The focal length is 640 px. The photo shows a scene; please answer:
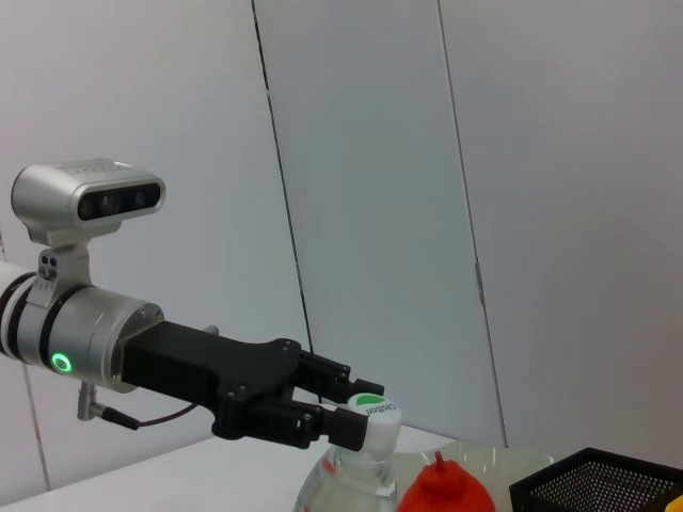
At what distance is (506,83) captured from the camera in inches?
24.21

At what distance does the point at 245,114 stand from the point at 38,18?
29.5cm

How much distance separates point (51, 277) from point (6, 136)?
52.3cm

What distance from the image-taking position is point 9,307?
1.287ft

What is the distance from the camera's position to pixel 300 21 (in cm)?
88.6

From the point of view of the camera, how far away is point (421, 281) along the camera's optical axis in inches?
30.55

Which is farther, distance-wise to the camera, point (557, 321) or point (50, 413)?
point (50, 413)

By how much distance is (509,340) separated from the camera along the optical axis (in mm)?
674

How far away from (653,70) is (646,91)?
0.016m

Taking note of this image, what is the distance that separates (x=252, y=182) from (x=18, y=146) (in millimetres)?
314

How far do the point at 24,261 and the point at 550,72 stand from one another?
659 millimetres

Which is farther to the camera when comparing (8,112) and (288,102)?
(288,102)

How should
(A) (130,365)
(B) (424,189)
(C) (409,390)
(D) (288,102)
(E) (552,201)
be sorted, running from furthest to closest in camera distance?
(D) (288,102) > (C) (409,390) > (B) (424,189) > (E) (552,201) > (A) (130,365)

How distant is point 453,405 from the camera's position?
77.1 centimetres

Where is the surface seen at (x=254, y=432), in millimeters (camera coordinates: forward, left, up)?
(363, 53, -98)

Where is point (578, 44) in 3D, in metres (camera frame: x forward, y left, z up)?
(0.546, -0.192, 0.179)

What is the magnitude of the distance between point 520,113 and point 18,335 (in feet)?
1.498

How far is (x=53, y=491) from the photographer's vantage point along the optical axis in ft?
2.707

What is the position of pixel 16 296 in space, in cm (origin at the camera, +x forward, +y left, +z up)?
(39.5, 20.1, -2.3)

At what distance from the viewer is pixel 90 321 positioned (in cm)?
38.3

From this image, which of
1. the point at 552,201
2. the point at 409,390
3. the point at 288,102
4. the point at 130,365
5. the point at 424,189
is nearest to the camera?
the point at 130,365

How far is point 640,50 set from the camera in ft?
1.655
